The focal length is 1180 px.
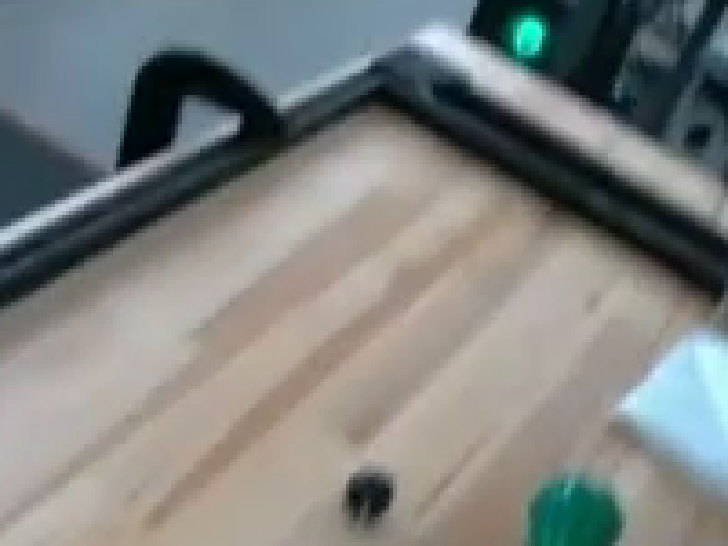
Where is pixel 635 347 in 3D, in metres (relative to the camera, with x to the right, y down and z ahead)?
(0.180, 0.049, 0.773)

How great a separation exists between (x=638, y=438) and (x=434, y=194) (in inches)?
9.82

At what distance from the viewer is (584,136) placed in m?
0.971

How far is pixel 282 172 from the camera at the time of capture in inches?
32.30

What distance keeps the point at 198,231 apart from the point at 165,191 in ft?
0.099

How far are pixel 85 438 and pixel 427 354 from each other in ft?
0.677

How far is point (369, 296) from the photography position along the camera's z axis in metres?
0.736

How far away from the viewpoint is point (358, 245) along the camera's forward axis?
0.779 meters

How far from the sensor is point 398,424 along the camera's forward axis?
0.650 metres

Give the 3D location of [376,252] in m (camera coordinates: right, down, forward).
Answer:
(0.012, -0.012, 0.777)

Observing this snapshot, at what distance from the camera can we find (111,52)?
266.8 centimetres

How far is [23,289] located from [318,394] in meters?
0.154

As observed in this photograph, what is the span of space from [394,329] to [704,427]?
19.8cm

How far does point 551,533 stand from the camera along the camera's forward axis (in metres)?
0.574

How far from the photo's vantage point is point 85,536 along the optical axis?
539 millimetres

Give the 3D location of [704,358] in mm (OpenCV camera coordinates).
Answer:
(224, 55, 759)

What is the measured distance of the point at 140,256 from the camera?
0.705 m

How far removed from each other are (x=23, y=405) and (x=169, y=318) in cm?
10.1
